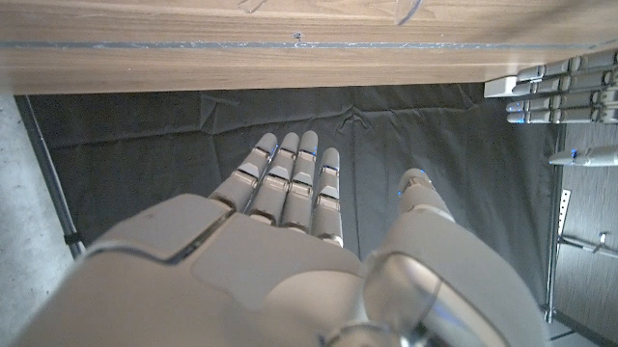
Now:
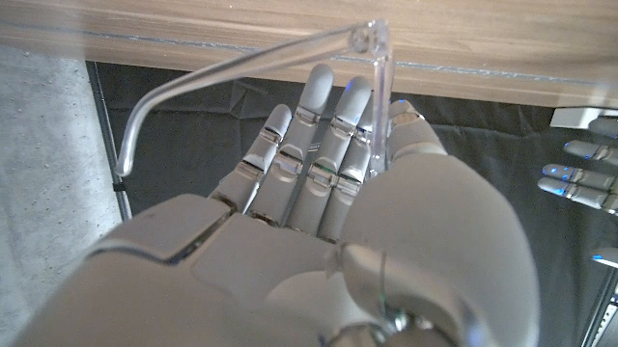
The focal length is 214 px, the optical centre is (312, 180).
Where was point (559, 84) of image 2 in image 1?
[492, 52]
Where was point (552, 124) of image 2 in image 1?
[485, 95]
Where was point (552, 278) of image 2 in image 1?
[514, 224]
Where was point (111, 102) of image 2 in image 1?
[53, 140]
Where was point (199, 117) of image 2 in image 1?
[166, 139]
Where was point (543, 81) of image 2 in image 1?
[481, 50]
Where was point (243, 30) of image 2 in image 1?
[233, 18]
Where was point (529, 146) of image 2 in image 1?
[473, 116]
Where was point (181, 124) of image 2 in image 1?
[145, 151]
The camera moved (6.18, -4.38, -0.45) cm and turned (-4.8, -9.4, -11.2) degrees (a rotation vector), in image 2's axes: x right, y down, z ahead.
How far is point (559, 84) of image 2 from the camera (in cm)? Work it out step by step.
Match in image 1: (492, 52)
Lens distortion: small, but non-square pixels can throw off triangulation
Depth by eye ≈ 33.4 cm
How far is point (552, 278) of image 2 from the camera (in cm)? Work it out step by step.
Match in image 1: (514, 224)
Lens distortion: small, but non-square pixels can throw off triangulation
Depth by eye ≈ 66.7 cm
